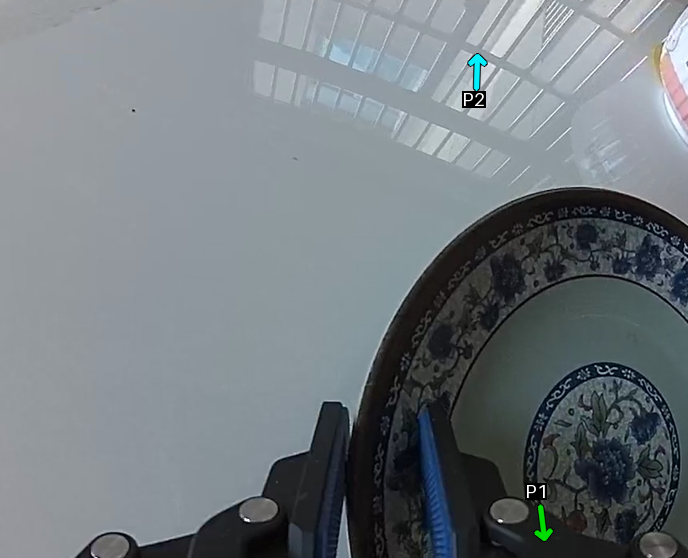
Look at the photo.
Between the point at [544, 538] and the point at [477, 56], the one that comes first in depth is the point at [544, 538].
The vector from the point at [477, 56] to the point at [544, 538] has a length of 19.7 cm.
